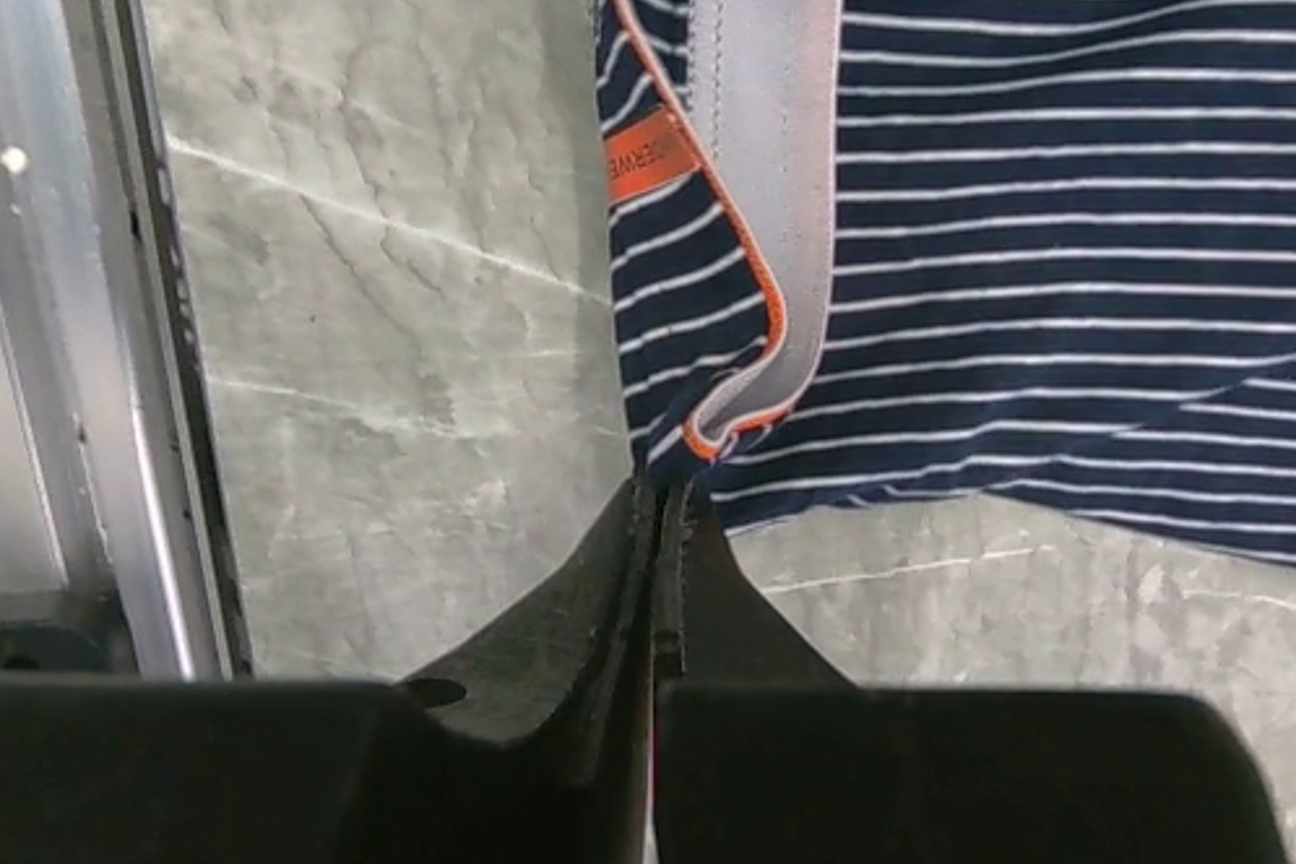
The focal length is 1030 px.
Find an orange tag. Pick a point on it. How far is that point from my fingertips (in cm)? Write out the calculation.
Where the fingertips would meet: at (662, 501), depth ≈ 14.9 cm
Orange tag: at (654, 152), depth ≈ 17.1 cm
Ahead = object depth − fingertip depth = 17.1 − 14.9 = 2.2 cm
Right of the fingertips ≈ -0.2 cm
Down from the fingertips ≈ -5.6 cm
Straight-line distance = √(ahead² + right² + down²) = √(2.2² + (-0.2)² + (-5.6)²) = 6.0 cm
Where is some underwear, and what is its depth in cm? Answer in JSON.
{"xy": [1057, 100], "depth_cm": 18.9}
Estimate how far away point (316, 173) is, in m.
0.17
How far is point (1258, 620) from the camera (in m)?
0.24
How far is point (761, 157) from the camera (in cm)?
18.1
